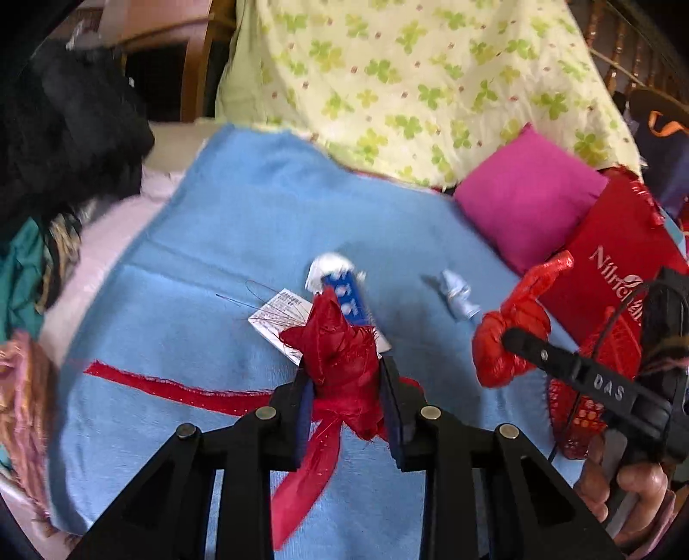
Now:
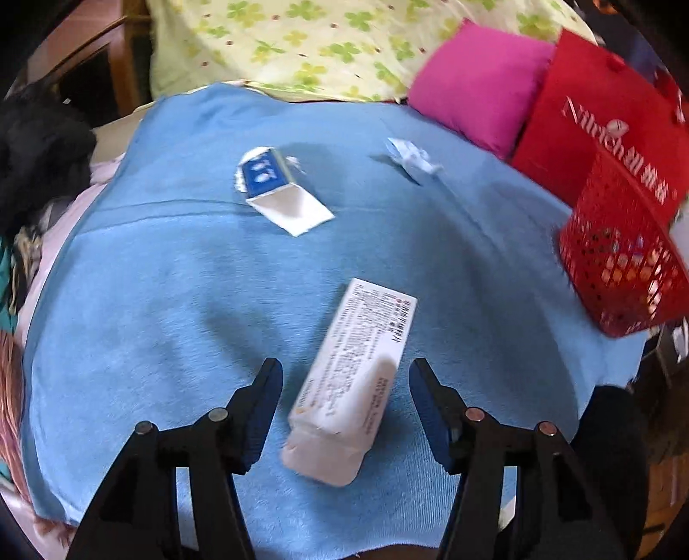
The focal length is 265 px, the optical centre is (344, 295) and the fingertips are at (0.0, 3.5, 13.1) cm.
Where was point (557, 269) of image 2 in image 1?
[544, 410]
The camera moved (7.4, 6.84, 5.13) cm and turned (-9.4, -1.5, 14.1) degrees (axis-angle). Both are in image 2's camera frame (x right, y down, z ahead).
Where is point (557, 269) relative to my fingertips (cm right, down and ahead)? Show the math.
In image 1: (544, 410)
Lens distortion: too large to triangulate
Depth by eye: about 22.2 cm
Right of the camera: about 23.7 cm
Down from the camera: about -2.9 cm
From the fingertips = (right, down, depth) - fingertips = (23.7, -2.9, 22.2) - (0.0, 3.5, 13.1) = (23.7, -6.4, 9.1) cm
Is that point where the fingertips would close? no
